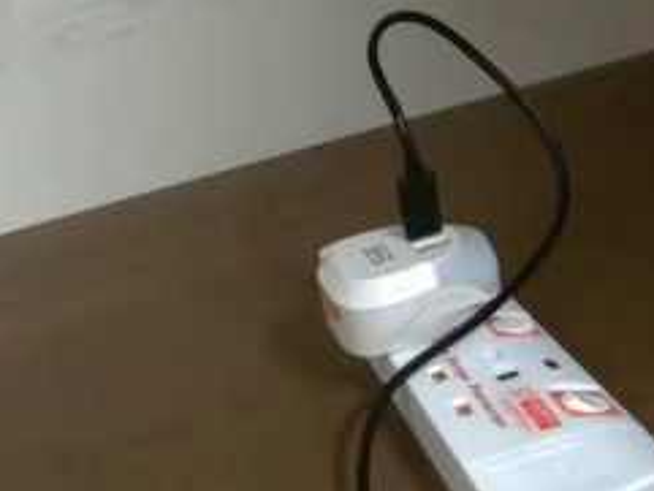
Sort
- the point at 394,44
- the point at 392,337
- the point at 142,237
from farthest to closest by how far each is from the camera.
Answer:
the point at 394,44
the point at 142,237
the point at 392,337

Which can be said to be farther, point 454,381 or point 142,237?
point 142,237

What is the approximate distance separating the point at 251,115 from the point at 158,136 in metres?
0.066

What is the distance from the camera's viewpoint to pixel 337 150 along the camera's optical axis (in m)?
0.632

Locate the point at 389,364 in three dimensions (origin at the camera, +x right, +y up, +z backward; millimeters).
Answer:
(24, -49, -374)

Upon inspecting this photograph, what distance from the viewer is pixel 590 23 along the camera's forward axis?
2.200ft

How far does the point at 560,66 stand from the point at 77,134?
346mm

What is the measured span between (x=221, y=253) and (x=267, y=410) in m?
0.153

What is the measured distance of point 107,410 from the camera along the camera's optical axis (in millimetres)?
405

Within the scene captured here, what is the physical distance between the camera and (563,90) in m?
0.663

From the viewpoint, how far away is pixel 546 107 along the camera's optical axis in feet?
2.111

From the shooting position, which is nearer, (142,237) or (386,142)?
(142,237)

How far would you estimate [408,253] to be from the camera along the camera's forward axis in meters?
0.375

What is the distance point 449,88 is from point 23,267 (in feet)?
1.070

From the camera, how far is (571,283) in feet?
1.484

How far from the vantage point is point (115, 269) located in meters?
0.526

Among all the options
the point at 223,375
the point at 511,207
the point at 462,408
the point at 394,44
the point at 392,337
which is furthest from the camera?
the point at 394,44

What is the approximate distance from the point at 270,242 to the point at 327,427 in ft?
0.575

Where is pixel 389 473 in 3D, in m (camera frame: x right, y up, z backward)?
(0.023, -0.089, -0.351)

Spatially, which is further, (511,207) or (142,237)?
(142,237)

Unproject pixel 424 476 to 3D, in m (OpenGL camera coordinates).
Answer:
(0.036, -0.088, -0.348)

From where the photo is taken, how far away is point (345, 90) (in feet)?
2.075
